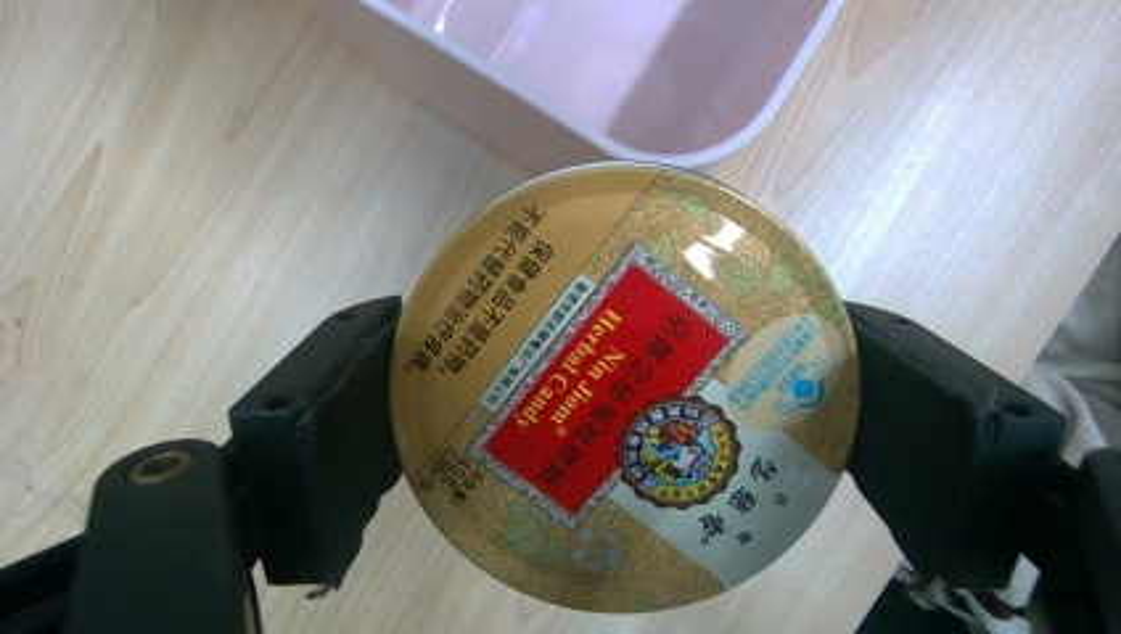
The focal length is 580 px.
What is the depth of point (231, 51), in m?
0.26
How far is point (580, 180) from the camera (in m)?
0.08
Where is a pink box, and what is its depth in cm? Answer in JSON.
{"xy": [577, 80], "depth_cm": 24.3}
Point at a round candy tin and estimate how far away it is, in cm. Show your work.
Position in the image: (625, 352)
Endpoints: (392, 388), (855, 388)
Apparent size = 855 - 392 = 463 px
Physical size ~ 6.7 cm
Depth = focal length * physical size / apparent size = 580 * 6.7 / 463 = 8.4 cm
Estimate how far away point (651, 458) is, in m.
0.08
